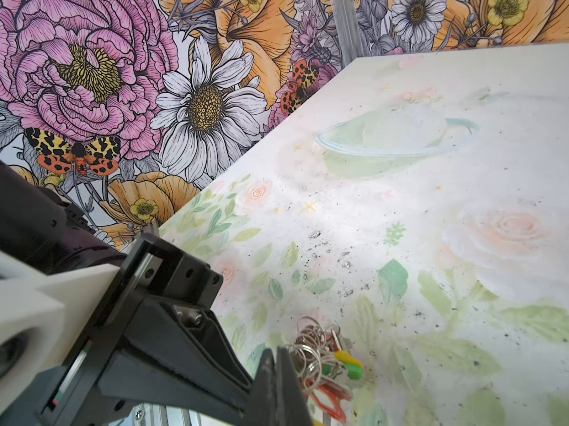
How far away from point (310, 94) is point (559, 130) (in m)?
0.556

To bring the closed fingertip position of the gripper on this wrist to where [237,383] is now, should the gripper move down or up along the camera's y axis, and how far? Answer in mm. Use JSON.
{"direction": "down", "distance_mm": 26}

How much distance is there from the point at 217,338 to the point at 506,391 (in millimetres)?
219

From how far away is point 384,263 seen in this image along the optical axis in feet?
0.936

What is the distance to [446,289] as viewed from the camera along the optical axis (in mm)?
241

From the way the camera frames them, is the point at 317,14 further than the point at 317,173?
Yes

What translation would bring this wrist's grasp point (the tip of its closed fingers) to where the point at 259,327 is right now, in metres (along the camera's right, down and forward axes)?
(-0.028, 0.084, 0.208)

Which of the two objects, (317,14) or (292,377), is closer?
(292,377)

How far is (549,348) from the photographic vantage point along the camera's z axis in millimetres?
187

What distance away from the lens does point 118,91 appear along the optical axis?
0.502 metres

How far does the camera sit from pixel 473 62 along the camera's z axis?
18.02 inches

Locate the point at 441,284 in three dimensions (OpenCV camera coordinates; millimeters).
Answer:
(159, 69, 246)

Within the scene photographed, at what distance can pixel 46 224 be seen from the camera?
14.3 cm

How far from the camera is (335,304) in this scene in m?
0.278

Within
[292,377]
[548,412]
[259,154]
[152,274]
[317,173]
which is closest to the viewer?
[292,377]

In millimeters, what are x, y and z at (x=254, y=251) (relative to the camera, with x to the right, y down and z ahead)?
(-50, 62, 391)

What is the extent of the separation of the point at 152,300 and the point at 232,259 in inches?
11.19

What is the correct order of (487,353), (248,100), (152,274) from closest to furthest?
1. (152,274)
2. (487,353)
3. (248,100)

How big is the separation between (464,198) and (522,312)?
5.13 inches

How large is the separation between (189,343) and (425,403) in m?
0.201

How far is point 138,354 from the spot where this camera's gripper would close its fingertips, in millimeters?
74

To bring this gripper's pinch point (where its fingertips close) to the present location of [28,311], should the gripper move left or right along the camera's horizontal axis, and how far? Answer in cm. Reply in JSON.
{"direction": "left", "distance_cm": 7.1}

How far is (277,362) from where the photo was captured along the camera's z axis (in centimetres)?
7.7

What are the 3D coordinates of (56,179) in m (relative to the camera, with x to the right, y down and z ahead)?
(-0.492, -0.067, 0.499)

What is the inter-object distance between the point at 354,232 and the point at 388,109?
0.279 metres

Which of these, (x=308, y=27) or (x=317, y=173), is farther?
(x=308, y=27)

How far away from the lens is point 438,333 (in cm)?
22.1
